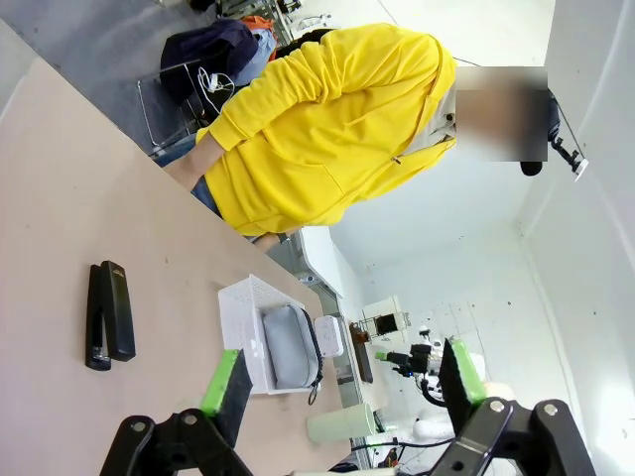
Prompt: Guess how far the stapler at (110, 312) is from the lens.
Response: I'd say 12.8 inches.

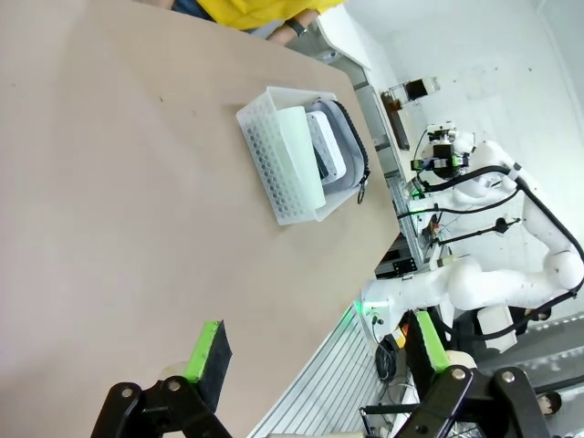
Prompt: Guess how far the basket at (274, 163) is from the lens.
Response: I'd say 19.6 inches.

